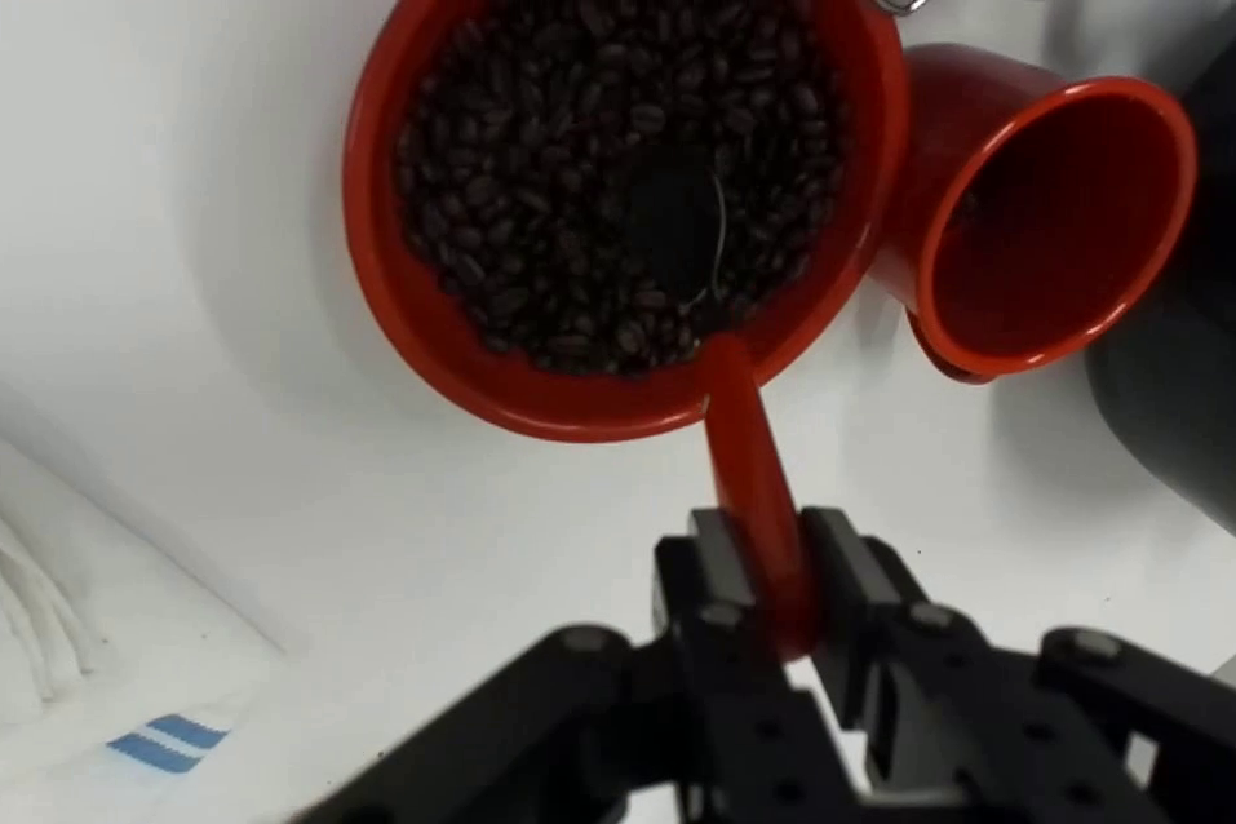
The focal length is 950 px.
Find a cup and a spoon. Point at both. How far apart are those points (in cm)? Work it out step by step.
Cup: at (1057, 233), depth ≈ 31.6 cm
Spoon: at (744, 432), depth ≈ 17.8 cm
Difference across the image ≈ 14.5 cm
Depth difference = 31.6 − 17.8 = 13.8 cm
Straight-line distance = √(difference across the image² + depth difference²) = √(14.5² + 13.8²) = 20.0 cm
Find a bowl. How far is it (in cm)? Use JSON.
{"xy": [367, 213], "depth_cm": 25.1}
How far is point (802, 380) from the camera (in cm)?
38.3
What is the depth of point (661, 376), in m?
0.32
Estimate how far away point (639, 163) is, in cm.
29.1
